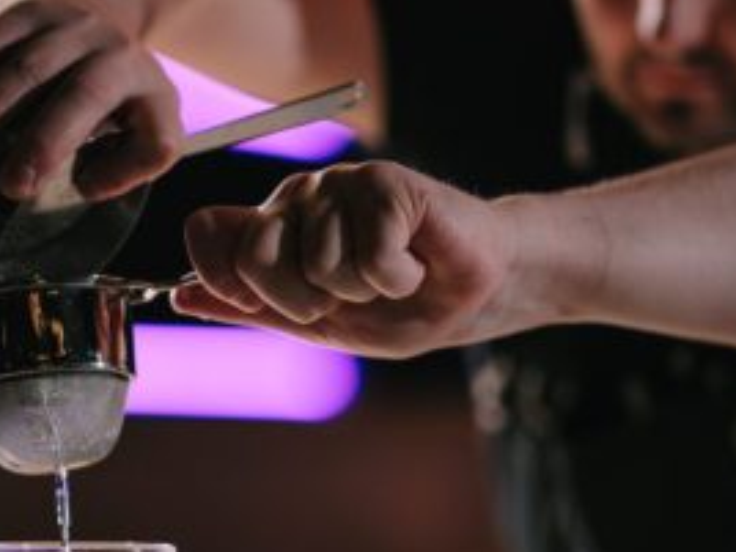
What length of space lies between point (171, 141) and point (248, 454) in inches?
130

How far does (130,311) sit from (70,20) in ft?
0.49

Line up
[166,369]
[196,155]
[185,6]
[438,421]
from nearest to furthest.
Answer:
[196,155] < [185,6] < [166,369] < [438,421]

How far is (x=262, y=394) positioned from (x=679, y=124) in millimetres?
2730

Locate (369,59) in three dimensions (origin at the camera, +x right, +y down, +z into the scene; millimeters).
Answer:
(1, -208, 1699)

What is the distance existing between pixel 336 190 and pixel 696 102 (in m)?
0.76

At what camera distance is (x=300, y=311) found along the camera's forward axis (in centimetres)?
80

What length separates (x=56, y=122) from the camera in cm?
85

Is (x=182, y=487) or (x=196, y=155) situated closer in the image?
(x=196, y=155)

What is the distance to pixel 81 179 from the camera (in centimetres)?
88

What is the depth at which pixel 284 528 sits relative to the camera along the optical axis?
4289 mm

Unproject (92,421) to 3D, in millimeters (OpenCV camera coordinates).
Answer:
(-137, 72, 872)

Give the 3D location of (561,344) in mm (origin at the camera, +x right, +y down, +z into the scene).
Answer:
(181, 64, 1648)

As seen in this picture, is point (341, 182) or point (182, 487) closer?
point (341, 182)

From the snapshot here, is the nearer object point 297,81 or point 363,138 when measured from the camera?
point 297,81

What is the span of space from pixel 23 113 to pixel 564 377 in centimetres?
88

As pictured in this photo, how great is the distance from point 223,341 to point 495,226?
3.12m

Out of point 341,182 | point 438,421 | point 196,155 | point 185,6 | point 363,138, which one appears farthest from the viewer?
point 438,421

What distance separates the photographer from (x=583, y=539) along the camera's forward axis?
167cm

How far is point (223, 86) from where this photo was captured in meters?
1.28

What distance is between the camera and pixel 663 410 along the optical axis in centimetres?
161

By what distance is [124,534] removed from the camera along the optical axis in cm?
377

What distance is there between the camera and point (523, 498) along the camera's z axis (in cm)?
179
